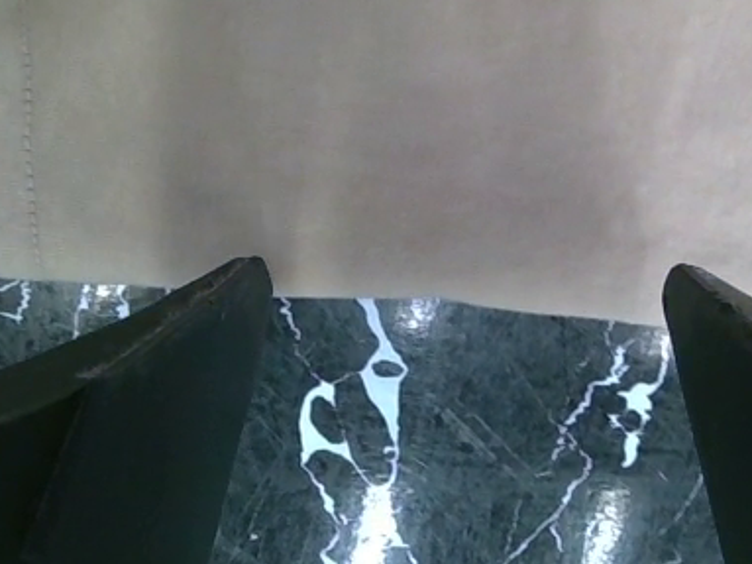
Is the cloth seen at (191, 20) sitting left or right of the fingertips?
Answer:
left
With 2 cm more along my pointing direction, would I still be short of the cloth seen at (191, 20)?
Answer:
yes
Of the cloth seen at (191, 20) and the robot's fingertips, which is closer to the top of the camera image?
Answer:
the cloth seen at (191, 20)
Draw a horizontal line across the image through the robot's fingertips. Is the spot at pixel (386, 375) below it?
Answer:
yes
